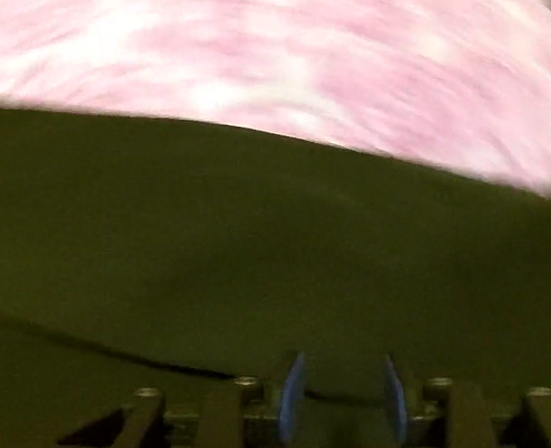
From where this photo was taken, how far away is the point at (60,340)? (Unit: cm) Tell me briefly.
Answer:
The point at (60,340) sits 19.0 centimeters from the camera.
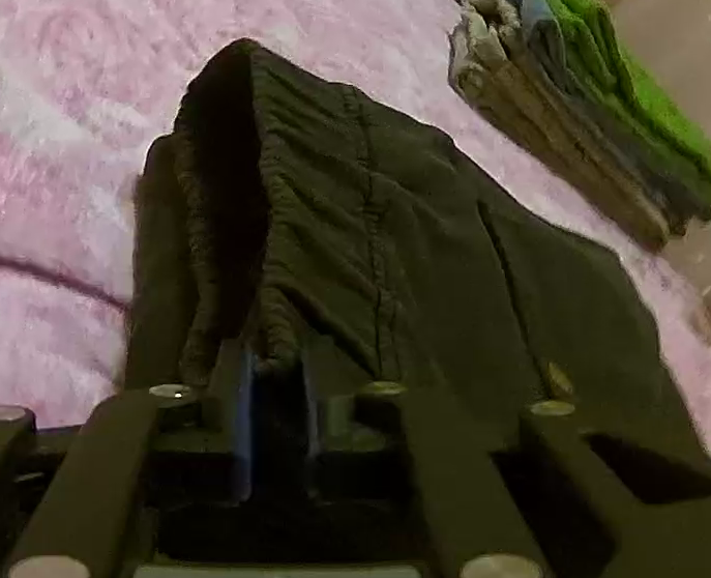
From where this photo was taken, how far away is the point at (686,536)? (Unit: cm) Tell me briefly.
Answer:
The point at (686,536) sits 6.9 centimeters from the camera.
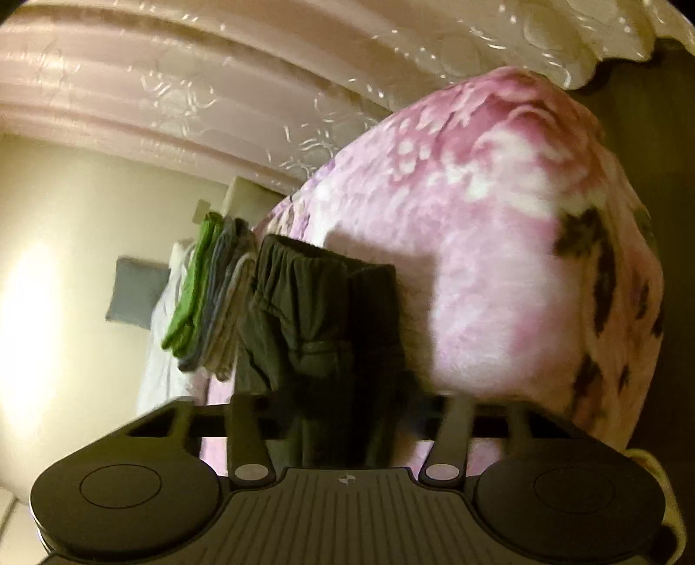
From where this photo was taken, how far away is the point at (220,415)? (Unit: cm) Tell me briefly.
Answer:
The point at (220,415) sits 8.4 centimeters from the camera.
